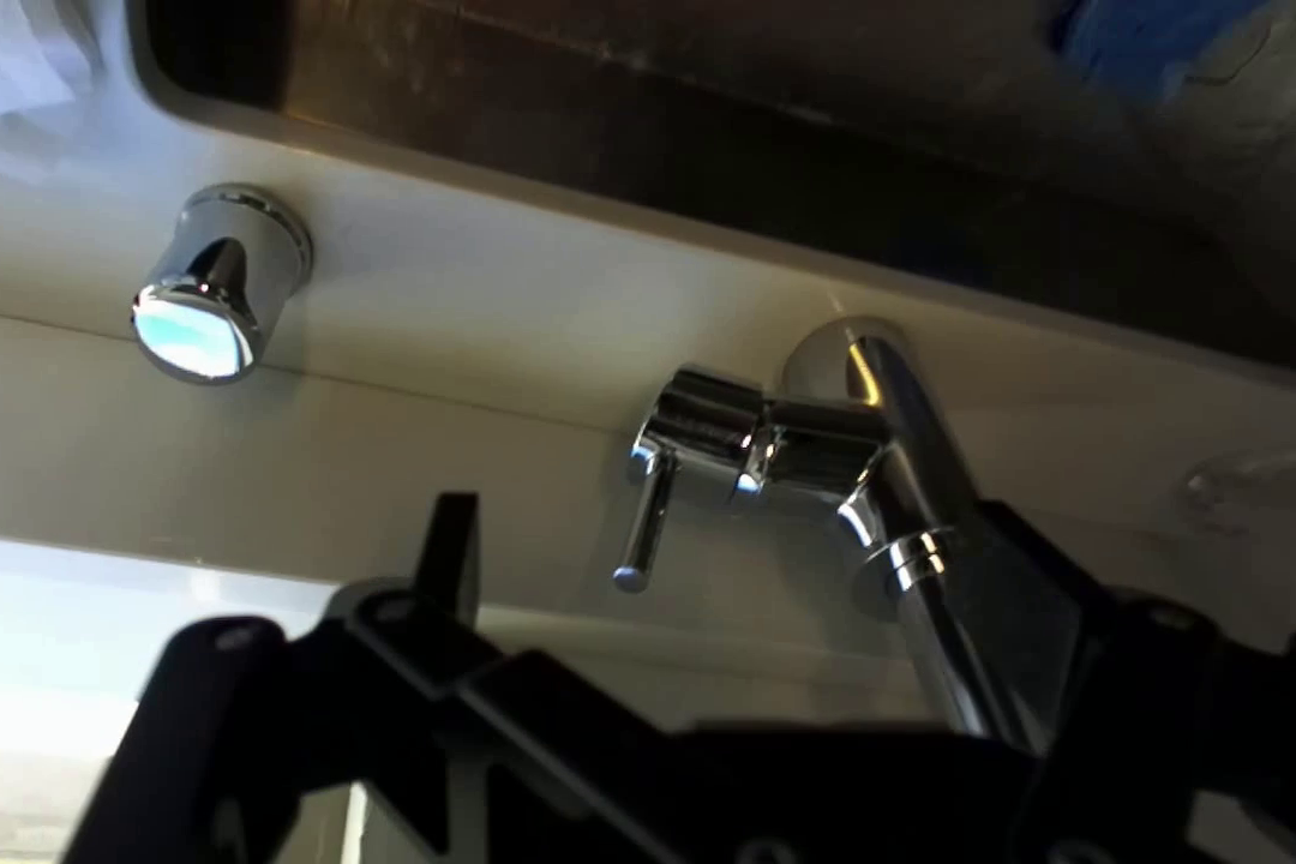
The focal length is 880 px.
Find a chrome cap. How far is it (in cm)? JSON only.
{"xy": [222, 282], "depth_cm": 27.7}
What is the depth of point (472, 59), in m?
0.404
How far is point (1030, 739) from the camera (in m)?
0.246
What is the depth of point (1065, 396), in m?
0.391
